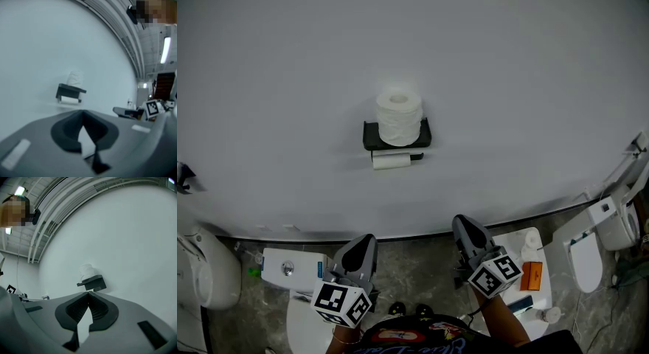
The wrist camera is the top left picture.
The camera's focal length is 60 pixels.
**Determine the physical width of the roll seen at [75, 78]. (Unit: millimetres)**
Just about 92 millimetres.

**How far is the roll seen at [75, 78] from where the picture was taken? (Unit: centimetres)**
Around 32.8 centimetres.

